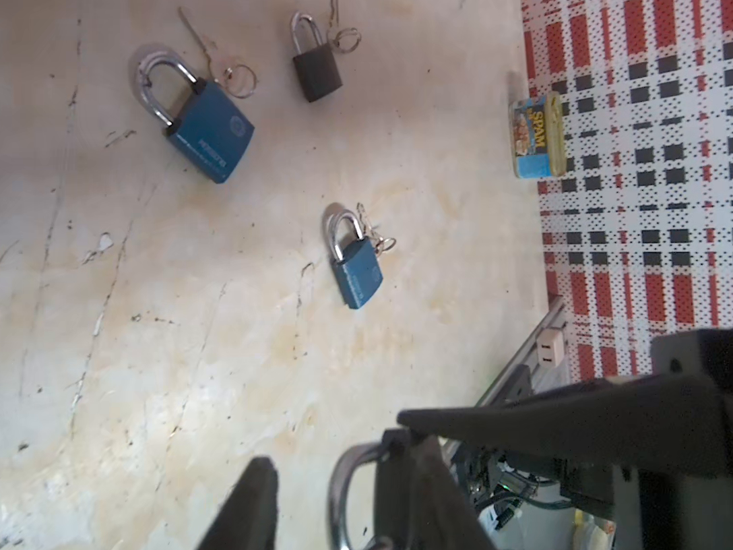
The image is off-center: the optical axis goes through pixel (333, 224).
Report the 3D vector pointing from the gripper's fingertips to the steel shackle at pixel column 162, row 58. Axes: x forward, y right, z up. Units: mm. Answer: (123, -86, 125)
